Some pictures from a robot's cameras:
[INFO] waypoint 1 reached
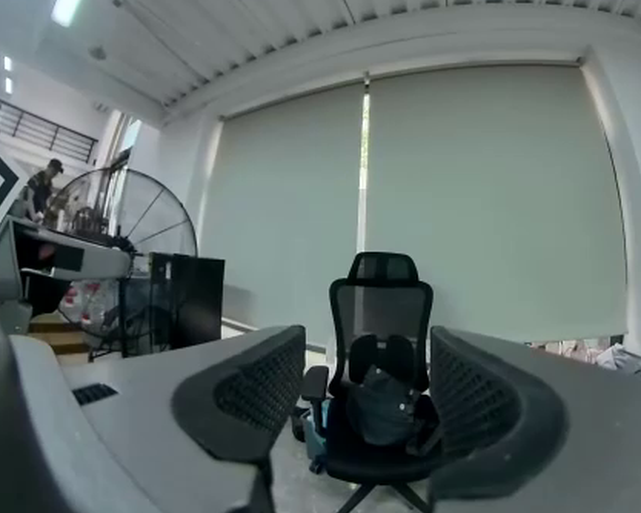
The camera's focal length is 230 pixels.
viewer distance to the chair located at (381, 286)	3.2ft
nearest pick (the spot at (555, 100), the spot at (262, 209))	the spot at (555, 100)
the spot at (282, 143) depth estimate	4.9ft
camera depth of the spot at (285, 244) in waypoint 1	4.9ft
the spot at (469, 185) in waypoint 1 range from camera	3.1ft
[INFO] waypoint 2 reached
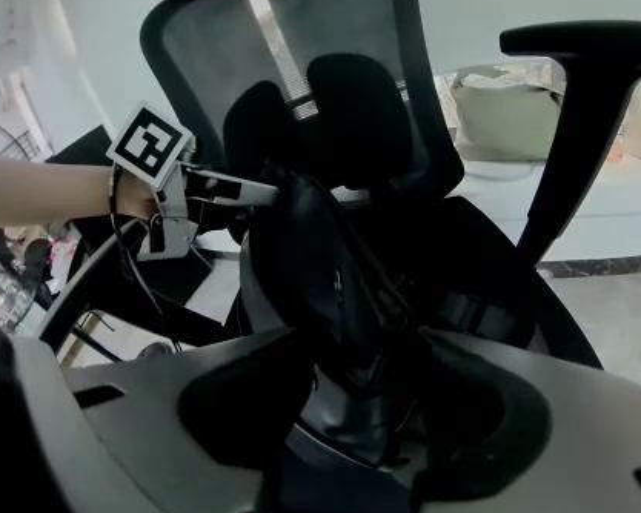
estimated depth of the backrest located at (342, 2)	0.7ft
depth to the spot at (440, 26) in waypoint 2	1.0ft
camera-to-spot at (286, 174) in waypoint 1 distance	4.8ft
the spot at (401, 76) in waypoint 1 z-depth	3.5ft
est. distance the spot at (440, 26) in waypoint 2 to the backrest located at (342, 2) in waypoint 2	0.9ft
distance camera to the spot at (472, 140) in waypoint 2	1.4ft
